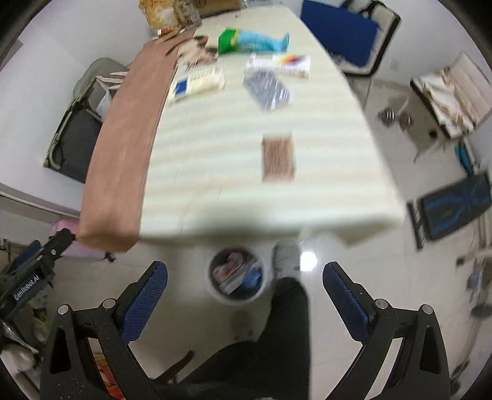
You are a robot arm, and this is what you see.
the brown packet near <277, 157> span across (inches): 2.0
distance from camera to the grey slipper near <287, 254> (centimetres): 90.8
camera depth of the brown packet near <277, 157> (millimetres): 294
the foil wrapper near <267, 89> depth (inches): 13.0
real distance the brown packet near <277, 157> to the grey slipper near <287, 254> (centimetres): 70.3
